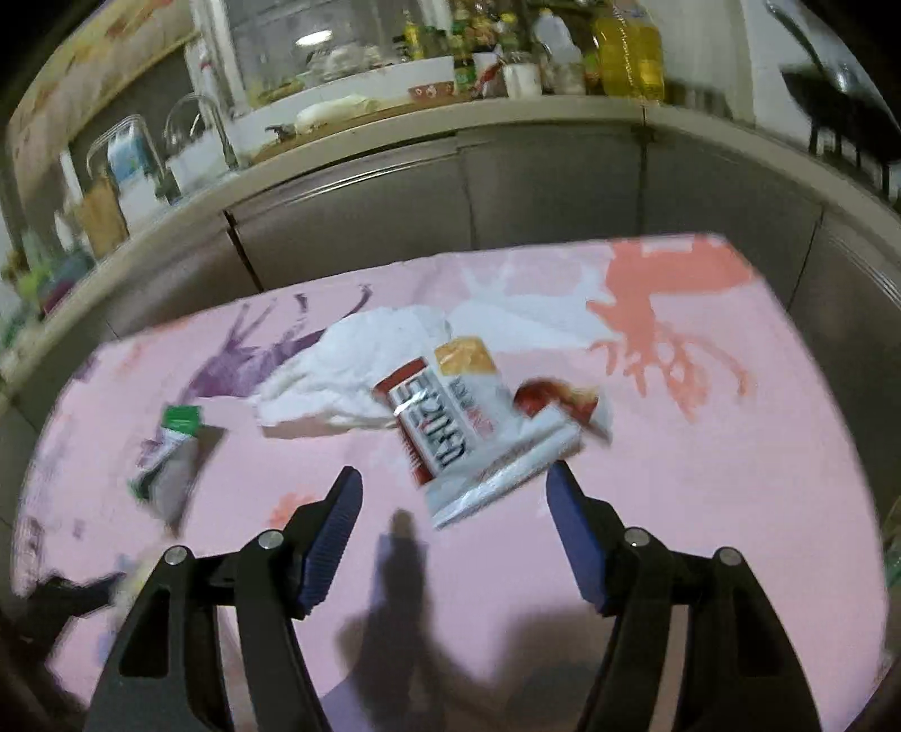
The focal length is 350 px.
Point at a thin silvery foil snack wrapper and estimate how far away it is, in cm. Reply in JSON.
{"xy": [473, 446], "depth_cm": 14.1}
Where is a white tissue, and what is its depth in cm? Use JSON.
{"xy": [324, 387], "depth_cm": 18.4}
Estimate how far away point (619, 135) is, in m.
0.471
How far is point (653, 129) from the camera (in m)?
0.438
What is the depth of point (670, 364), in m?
0.171
